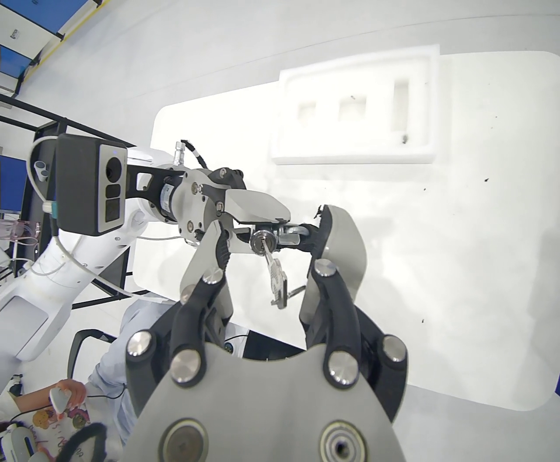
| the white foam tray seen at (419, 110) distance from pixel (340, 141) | 14.2cm |
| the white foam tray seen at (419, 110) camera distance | 34.4cm |
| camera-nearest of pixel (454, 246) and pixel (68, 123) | Pixel (454, 246) |
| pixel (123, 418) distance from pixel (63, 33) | 522.4cm |
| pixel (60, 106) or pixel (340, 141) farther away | Pixel (60, 106) |
